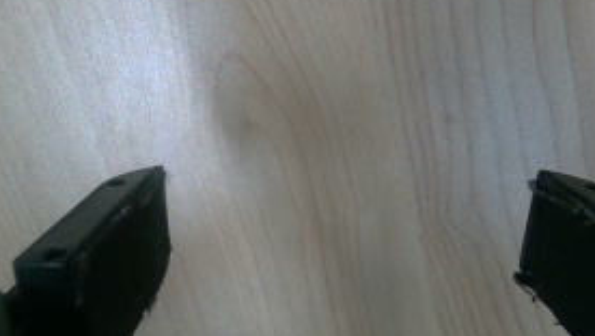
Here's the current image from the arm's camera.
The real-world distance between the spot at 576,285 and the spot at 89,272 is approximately 82 mm.
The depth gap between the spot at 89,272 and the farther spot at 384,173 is 83 mm.
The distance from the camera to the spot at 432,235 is 156 mm.
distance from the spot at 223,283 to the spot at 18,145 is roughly 77 mm
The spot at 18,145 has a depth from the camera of 143 mm.
